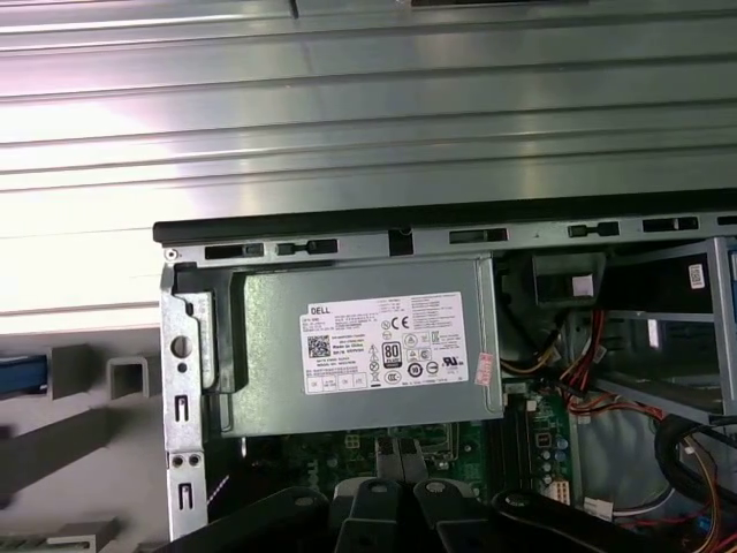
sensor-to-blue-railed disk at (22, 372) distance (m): 0.31
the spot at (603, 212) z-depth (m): 0.21
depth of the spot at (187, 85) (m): 0.38
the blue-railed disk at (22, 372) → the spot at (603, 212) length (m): 0.37
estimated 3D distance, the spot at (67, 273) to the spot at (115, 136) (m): 0.12
